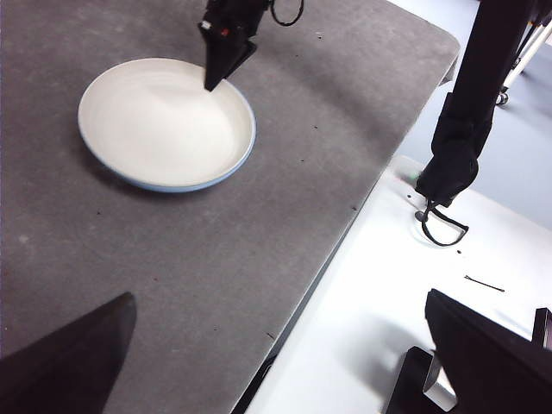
The white plate is approximately 22 centimetres in width.
The z-distance from the camera to the white plate is 53 centimetres.
The black arm post at (x=464, y=122) appears at a camera distance of 50 centimetres.
